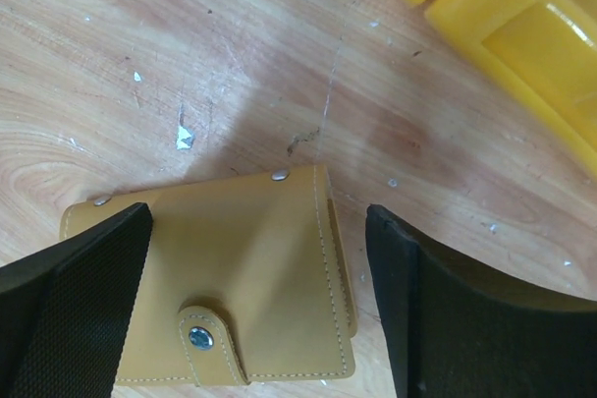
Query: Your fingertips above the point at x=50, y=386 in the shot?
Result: yes
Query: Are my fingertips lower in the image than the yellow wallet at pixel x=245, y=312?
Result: no
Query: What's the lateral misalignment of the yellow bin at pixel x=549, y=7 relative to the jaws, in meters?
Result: 0.066 m to the right
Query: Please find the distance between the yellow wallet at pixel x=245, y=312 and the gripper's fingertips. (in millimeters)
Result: 35 mm
